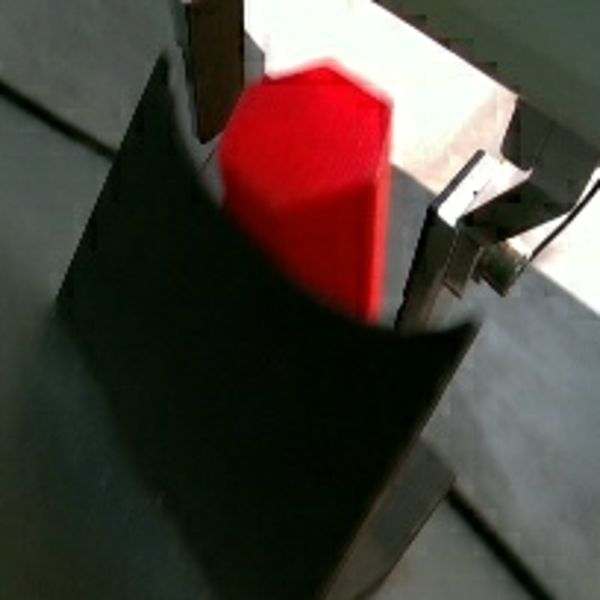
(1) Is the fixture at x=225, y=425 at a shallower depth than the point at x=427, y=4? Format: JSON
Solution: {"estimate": false}
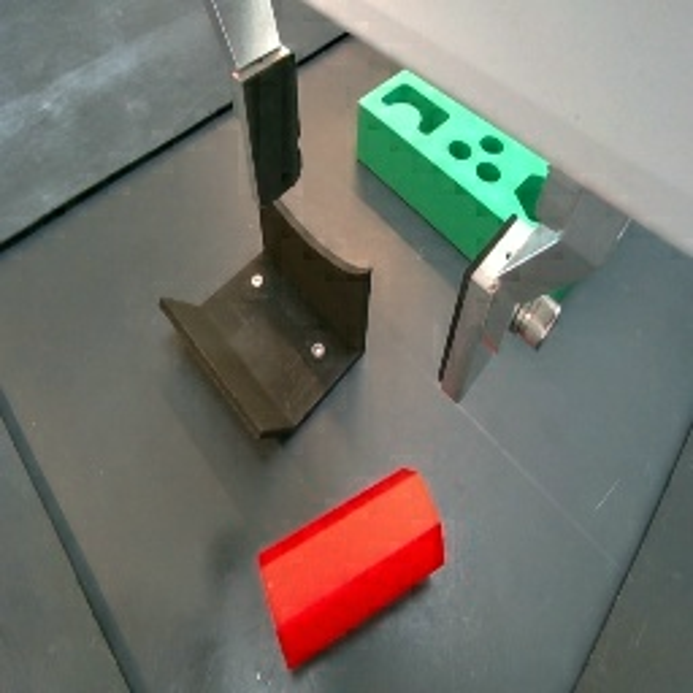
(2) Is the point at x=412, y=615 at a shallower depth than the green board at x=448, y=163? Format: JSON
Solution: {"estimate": true}
